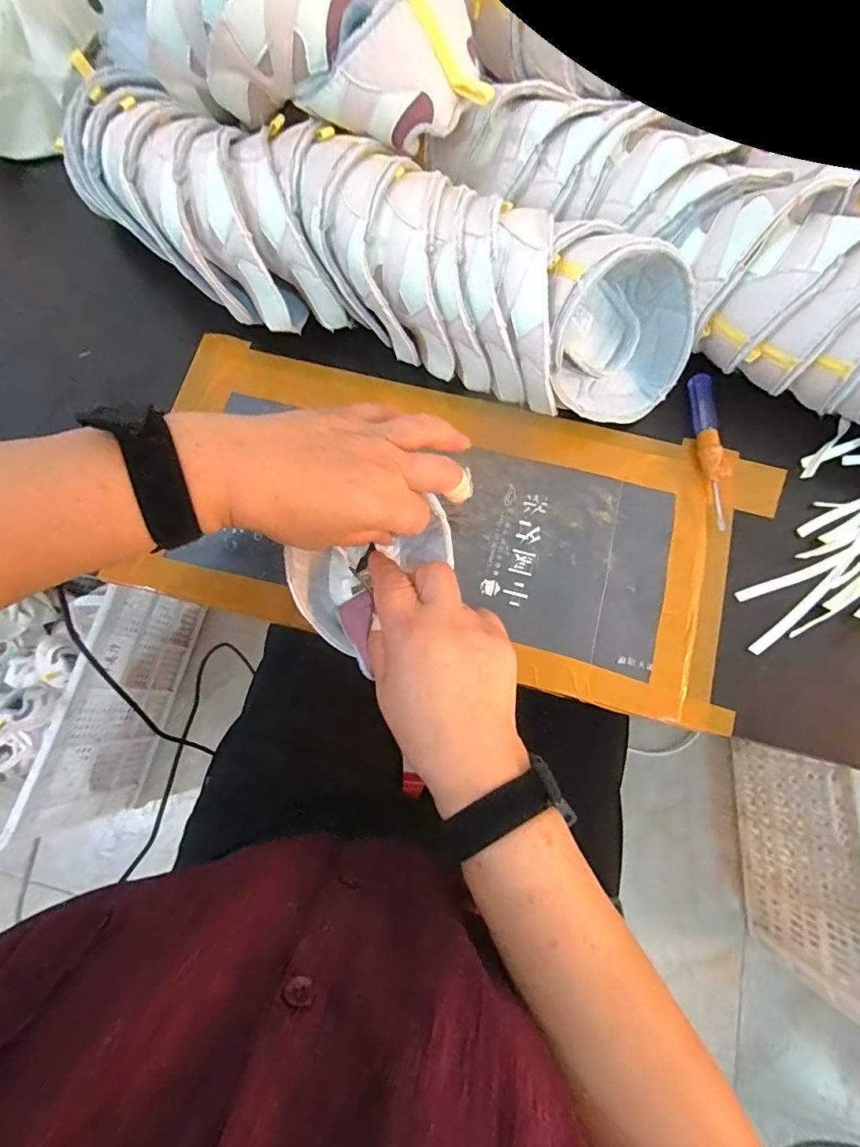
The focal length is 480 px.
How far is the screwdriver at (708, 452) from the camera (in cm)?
35.7
